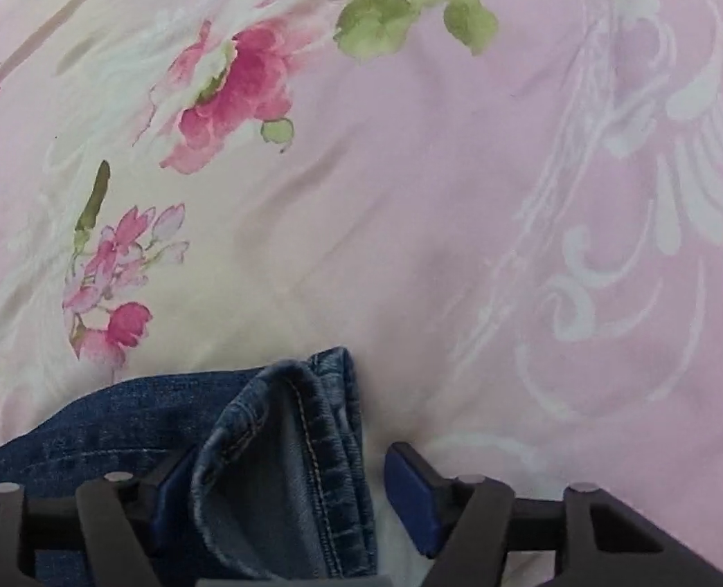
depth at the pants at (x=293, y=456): 0.120 meters
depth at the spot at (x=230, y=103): 0.218 meters
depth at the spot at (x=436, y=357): 0.143 meters
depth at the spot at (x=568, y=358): 0.132 meters
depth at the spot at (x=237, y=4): 0.253 meters
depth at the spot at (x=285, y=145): 0.196 meters
